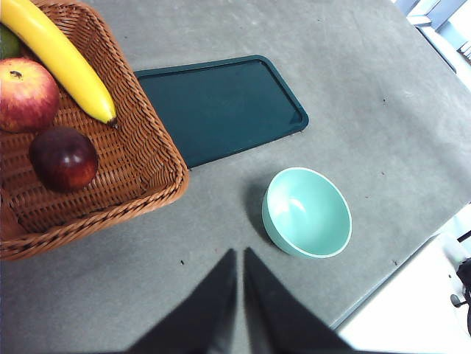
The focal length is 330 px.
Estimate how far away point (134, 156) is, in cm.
39.8
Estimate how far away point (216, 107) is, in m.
0.508
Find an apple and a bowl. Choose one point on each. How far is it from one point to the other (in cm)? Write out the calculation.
Apple: pixel (26, 94), depth ≈ 32.3 cm
Bowl: pixel (306, 213), depth ≈ 47.2 cm
Difference across the image ≈ 32.6 cm
Depth difference = 47.2 - 32.3 = 14.9 cm
Straight-line distance = sqrt(difference across the image^2 + depth difference^2) = sqrt(32.6^2 + 14.9^2) = 35.8 cm
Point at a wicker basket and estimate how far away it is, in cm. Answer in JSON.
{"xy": [150, 181], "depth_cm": 38.8}
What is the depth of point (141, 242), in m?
0.371
